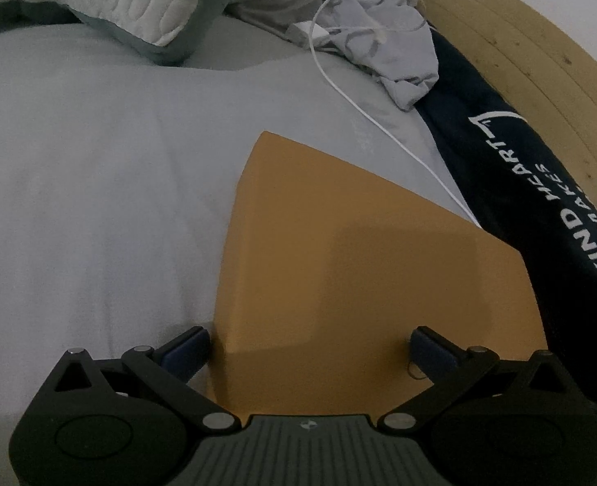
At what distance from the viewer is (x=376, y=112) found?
0.408 meters

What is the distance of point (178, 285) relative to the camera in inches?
6.30

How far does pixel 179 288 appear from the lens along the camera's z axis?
159 millimetres

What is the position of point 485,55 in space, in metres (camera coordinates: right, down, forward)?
(0.520, -0.546, 0.625)

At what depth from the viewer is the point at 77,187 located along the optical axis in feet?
0.521

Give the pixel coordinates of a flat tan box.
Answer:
[366,266]

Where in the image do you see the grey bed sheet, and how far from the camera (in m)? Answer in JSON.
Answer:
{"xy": [96, 191], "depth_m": 0.164}

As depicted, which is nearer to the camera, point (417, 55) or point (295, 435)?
point (295, 435)

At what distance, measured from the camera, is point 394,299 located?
15.0 centimetres

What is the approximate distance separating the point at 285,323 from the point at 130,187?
0.448ft

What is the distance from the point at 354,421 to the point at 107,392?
63mm

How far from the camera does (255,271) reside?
5.28 inches

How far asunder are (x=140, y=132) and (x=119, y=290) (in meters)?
0.129

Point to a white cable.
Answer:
(383, 130)

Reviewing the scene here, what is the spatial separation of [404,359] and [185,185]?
0.172 metres

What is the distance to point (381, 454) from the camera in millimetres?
47

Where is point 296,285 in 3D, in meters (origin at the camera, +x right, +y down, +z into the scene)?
(-0.001, 0.019, 0.138)

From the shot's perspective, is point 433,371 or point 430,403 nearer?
point 430,403

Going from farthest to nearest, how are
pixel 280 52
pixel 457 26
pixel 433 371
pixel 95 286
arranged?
pixel 457 26, pixel 280 52, pixel 95 286, pixel 433 371

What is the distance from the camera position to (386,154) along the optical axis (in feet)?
1.143
